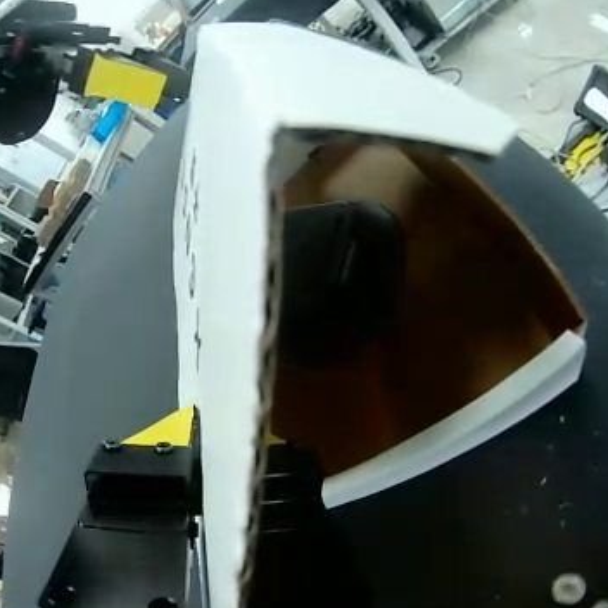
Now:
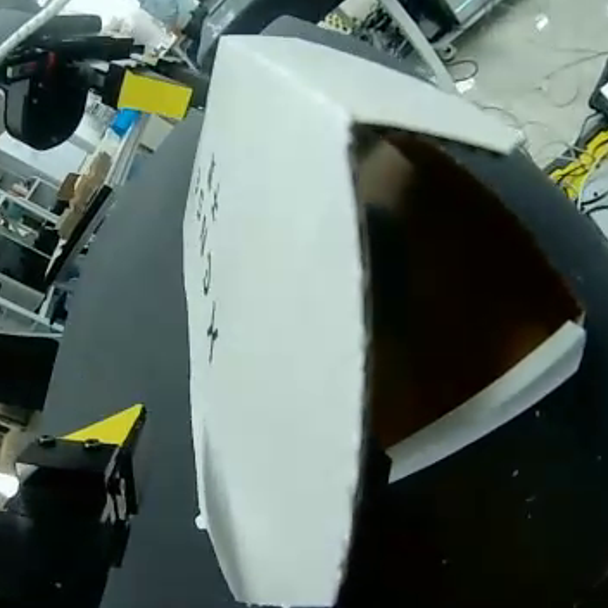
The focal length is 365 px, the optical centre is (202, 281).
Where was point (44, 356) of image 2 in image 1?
[22, 366]
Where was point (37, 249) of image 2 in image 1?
[15, 257]
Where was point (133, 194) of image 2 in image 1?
[115, 198]
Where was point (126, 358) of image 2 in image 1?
[109, 369]
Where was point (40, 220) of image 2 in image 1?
[19, 227]
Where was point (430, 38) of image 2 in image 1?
[415, 46]
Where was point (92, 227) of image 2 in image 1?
[71, 235]
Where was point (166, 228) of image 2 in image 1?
[150, 234]
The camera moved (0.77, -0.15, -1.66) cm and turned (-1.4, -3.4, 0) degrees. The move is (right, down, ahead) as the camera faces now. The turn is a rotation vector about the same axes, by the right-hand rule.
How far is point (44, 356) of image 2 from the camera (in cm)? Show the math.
Match in image 1: (22, 366)
Lens distortion: too large to triangulate
Estimated depth ~ 182.2 cm
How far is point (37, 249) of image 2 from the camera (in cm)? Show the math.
Match in image 1: (15, 257)
Lens distortion: too large to triangulate
Estimated depth ~ 315.6 cm
